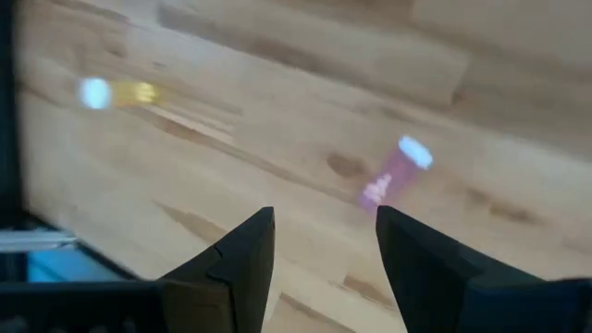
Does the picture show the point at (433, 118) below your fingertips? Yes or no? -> No
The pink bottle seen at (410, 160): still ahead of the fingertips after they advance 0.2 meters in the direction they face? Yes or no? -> No
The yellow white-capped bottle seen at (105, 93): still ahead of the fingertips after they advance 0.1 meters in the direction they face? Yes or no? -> Yes
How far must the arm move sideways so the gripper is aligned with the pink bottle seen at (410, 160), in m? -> Right: 0.074 meters
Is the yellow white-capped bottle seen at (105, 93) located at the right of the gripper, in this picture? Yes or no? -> No
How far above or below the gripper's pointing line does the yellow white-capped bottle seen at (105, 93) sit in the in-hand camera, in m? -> Up: 0.024 meters
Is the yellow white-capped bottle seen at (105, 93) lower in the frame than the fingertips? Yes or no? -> No
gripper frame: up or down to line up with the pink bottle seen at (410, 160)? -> Down
